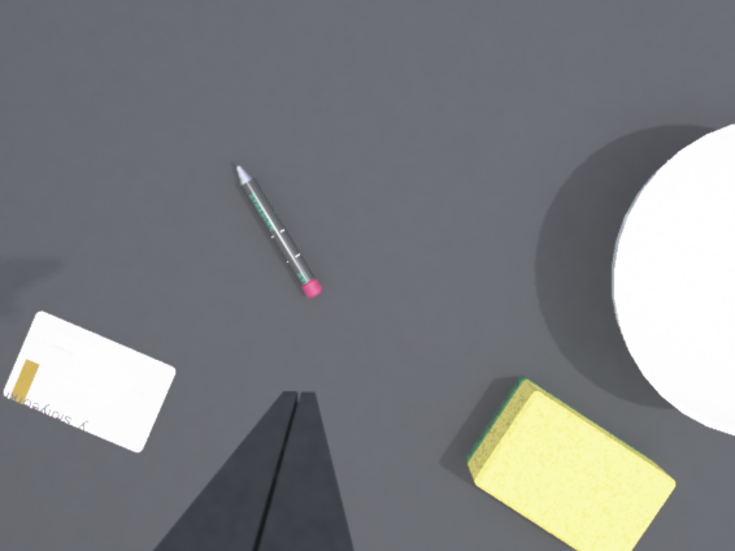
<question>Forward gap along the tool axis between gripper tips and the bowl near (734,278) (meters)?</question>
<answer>0.213 m</answer>
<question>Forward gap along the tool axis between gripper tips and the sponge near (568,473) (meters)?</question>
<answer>0.173 m</answer>
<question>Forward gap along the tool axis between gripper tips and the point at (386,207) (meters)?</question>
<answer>0.221 m</answer>
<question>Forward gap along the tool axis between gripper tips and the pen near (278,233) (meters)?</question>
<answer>0.209 m</answer>
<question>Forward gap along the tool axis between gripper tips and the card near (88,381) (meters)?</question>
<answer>0.204 m</answer>
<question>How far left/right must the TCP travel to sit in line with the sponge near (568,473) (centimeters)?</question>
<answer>12.3 cm to the right</answer>
